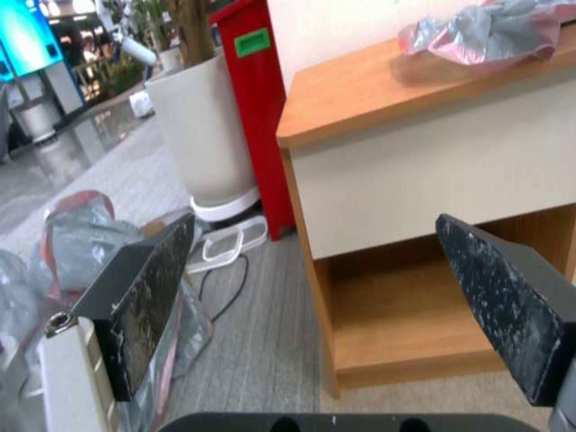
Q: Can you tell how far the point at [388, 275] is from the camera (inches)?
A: about 27.4 in
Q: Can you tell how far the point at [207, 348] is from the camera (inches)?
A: about 31.2 in
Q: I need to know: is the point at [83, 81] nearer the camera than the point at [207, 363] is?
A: no
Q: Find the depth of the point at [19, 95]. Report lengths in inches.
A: about 179.9 in
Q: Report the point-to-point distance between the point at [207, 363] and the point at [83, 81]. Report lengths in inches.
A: about 242.1 in
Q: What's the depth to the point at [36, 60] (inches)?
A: about 185.8 in
